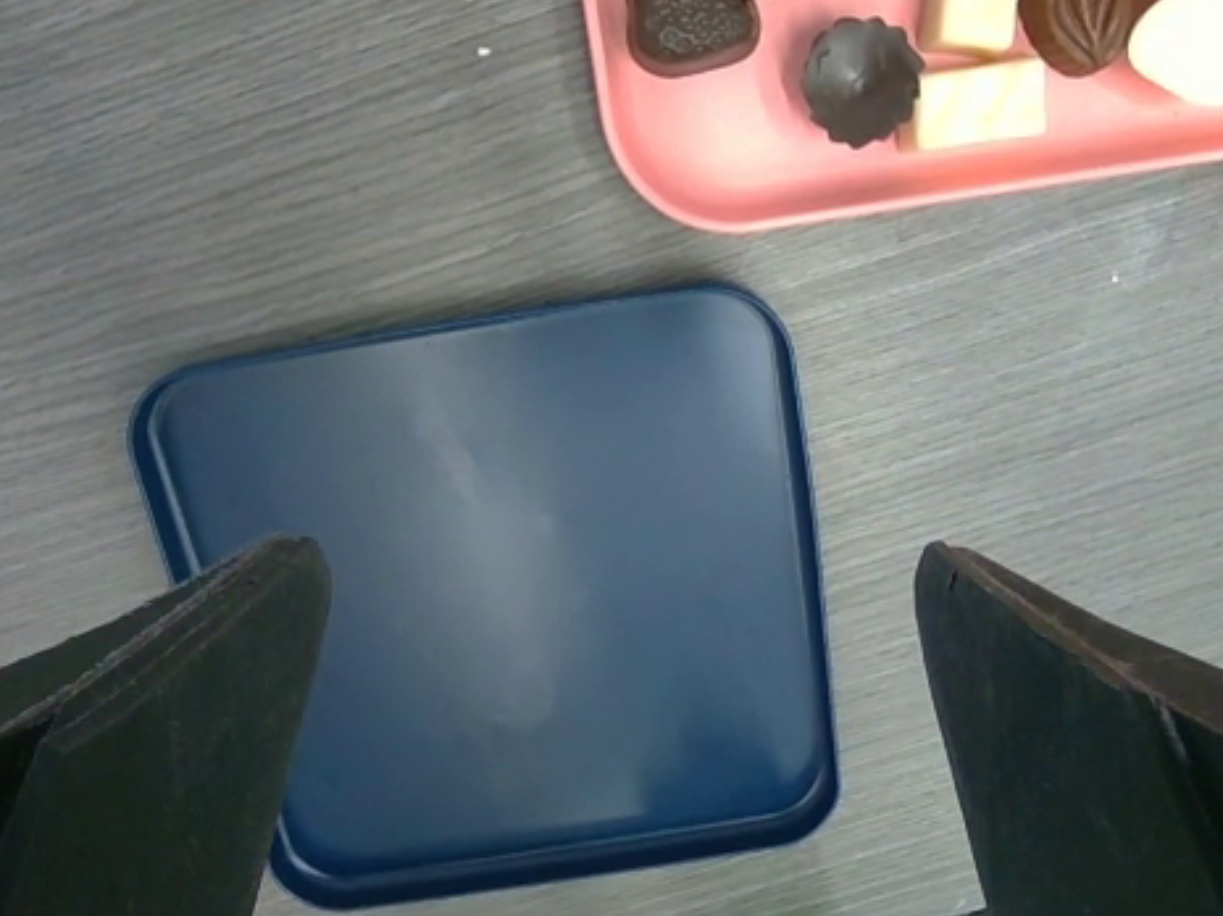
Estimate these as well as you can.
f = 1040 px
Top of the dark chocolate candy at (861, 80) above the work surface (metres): 0.02
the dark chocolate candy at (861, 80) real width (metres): 0.03
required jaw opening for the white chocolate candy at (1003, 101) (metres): 0.02
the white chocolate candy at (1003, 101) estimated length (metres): 0.03
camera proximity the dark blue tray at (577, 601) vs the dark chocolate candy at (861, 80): dark chocolate candy
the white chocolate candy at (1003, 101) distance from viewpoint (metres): 0.26
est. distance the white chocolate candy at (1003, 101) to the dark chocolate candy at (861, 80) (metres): 0.04
